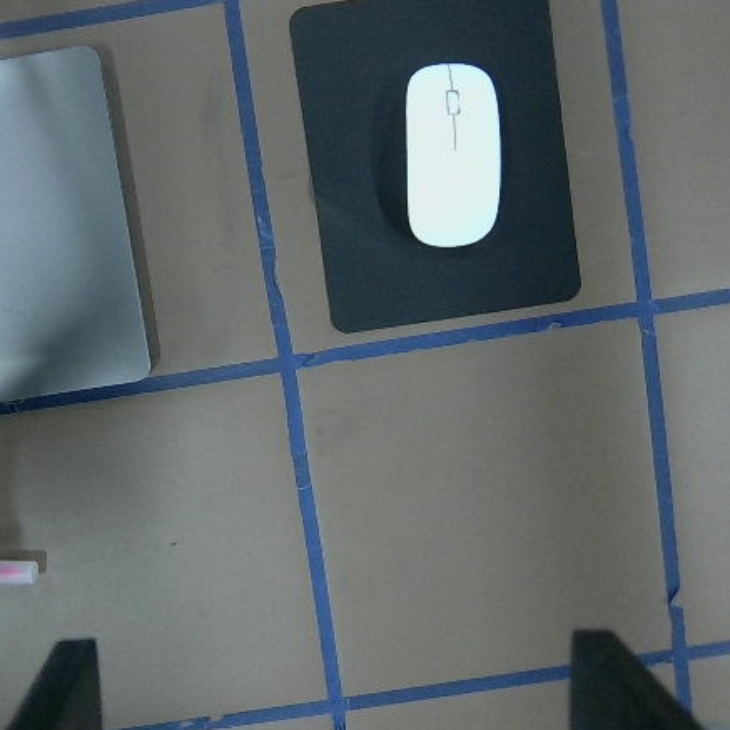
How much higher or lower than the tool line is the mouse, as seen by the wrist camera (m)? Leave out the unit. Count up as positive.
+0.189
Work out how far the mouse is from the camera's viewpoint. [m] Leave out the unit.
0.470
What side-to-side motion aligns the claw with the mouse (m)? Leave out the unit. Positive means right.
+0.095
